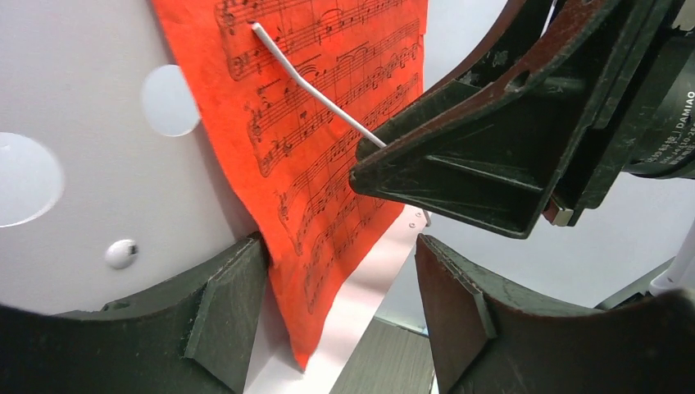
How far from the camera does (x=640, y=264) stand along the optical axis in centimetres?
52.7

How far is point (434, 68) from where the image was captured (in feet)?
1.59

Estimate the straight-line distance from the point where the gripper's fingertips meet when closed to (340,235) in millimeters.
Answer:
61

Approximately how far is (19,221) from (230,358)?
62mm

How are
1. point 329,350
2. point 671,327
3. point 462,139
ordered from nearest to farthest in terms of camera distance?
1. point 671,327
2. point 462,139
3. point 329,350

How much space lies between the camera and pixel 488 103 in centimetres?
12.6

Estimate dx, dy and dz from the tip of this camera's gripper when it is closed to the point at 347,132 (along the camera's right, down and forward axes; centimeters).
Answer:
(0.3, -5.3, 4.0)

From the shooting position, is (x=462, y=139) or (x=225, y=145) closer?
(x=225, y=145)

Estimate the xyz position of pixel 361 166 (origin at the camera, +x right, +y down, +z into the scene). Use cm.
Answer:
(0.6, -1.4, 15.6)

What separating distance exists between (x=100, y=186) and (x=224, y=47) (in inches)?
2.09

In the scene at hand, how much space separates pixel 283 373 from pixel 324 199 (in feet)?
0.30

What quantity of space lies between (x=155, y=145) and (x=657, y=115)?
0.560 feet

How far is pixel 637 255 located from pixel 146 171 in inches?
25.64

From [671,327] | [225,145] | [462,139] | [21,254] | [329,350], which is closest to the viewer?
[671,327]

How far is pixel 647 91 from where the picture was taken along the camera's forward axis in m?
0.11

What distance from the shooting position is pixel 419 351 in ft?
2.19

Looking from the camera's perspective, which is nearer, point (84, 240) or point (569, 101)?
point (84, 240)

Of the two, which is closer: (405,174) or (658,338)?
(658,338)

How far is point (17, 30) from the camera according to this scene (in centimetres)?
6.7

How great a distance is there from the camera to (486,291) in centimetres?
8.4

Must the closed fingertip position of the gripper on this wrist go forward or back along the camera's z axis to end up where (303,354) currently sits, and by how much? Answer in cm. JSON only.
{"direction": "forward", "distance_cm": 3.2}

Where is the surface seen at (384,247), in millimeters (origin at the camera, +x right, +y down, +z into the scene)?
(26, 35, 251)

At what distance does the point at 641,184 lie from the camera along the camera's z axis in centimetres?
47.5

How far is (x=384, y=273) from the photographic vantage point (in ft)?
0.77

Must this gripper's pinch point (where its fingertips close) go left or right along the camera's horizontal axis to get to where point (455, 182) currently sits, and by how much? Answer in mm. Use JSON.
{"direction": "right", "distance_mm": 49}

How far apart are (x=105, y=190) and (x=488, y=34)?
0.17 meters

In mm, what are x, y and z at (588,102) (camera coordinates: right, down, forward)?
(80, -32, 116)
